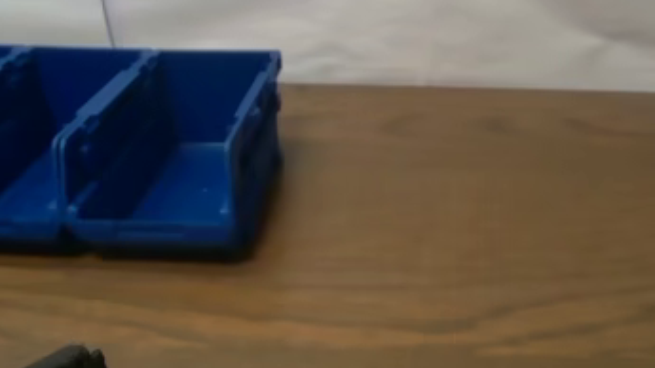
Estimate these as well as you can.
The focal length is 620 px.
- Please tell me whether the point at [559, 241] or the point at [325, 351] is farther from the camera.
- the point at [559, 241]
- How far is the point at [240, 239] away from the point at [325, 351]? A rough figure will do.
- They're about 90mm apart.
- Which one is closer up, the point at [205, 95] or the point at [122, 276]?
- I'd say the point at [122, 276].
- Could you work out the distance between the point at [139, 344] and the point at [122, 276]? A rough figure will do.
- Somewhere around 60mm.
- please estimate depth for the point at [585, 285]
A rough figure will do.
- Roughly 357mm.
